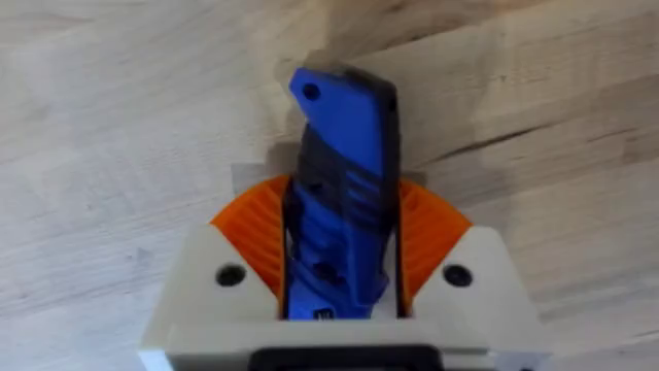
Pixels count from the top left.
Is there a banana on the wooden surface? No, there isn't.
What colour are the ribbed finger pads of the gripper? Orange.
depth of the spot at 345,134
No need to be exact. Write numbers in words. Sixteen centimetres
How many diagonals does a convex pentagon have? A convex pentagon has five diagonals.
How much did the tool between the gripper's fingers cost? The photo can't tell us what the tool cost.
